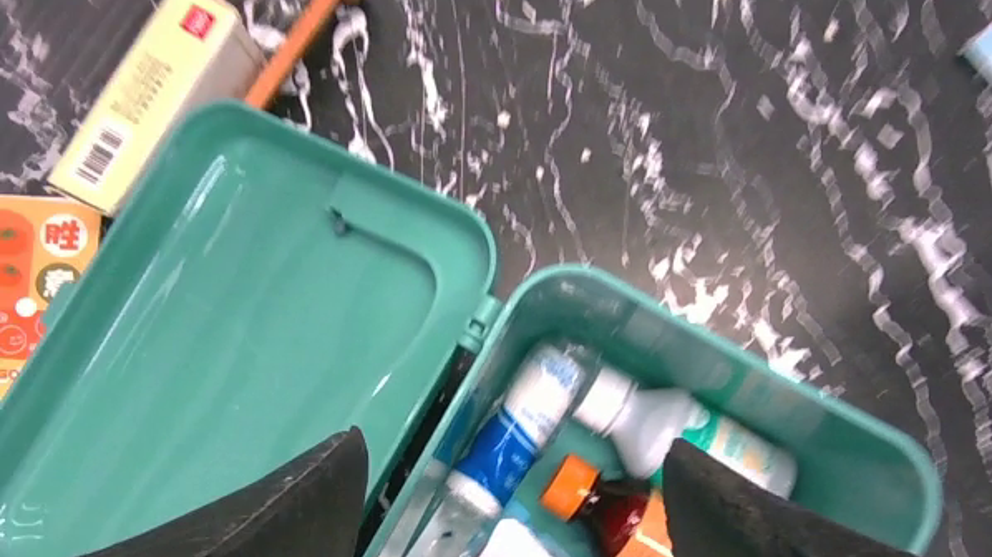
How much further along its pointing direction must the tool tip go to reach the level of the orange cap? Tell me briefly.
Close to 66 millimetres.
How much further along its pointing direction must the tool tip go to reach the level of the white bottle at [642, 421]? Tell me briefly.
Close to 91 millimetres.
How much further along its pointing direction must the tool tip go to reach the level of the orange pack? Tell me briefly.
Close to 181 millimetres.
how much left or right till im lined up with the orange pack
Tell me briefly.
Maybe 240 millimetres to the left.
